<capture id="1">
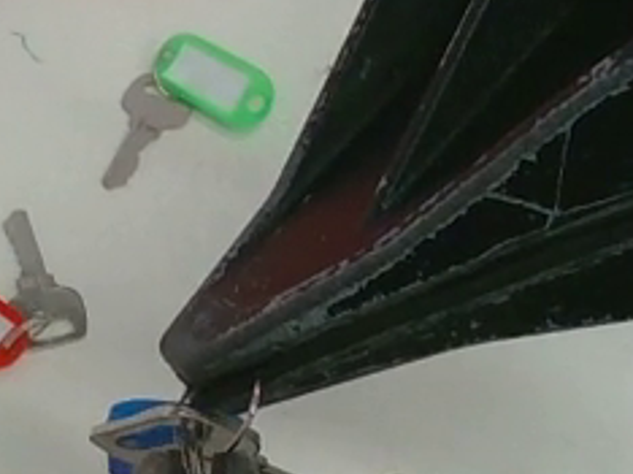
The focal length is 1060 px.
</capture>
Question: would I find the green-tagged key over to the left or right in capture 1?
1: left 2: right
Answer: 1

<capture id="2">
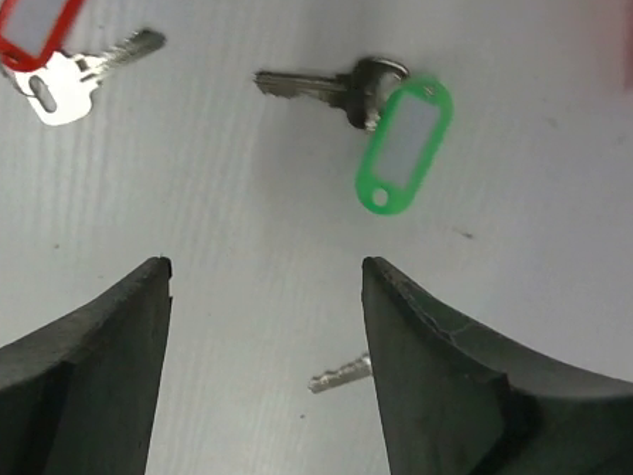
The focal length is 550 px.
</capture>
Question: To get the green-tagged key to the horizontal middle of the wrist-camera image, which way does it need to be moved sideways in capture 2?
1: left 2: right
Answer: 1

